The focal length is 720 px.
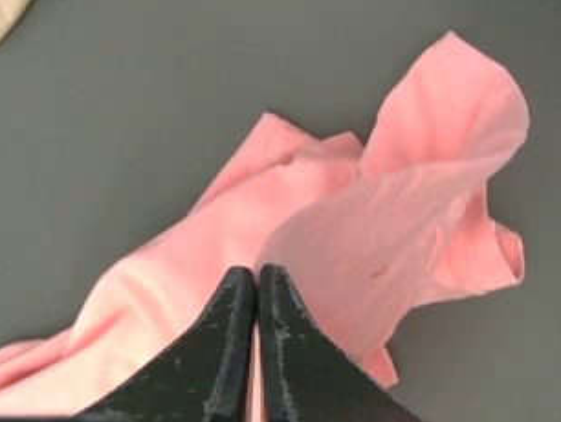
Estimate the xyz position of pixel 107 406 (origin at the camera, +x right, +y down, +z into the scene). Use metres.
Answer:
(-0.019, 0.021, 0.079)

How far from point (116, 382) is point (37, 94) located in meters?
0.20

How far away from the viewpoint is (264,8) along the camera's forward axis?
1.387 feet

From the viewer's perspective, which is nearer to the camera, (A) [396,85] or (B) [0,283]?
(A) [396,85]

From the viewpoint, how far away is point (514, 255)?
0.37 meters

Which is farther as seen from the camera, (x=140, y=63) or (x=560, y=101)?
(x=140, y=63)

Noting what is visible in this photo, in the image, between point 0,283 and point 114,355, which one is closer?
point 114,355

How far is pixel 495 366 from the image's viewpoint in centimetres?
38.5

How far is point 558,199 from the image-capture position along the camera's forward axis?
37.4 centimetres

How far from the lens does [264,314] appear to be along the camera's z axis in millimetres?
114

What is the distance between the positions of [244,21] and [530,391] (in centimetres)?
26.2

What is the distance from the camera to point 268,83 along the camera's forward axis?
42.3 cm

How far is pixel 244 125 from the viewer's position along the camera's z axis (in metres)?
0.43

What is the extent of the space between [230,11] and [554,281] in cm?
24.0

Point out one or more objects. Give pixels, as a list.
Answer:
- cloth (395, 219)

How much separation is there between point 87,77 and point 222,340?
0.40 m

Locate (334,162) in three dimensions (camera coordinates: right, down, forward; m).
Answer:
(0.029, -0.026, 0.386)

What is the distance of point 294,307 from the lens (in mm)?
118
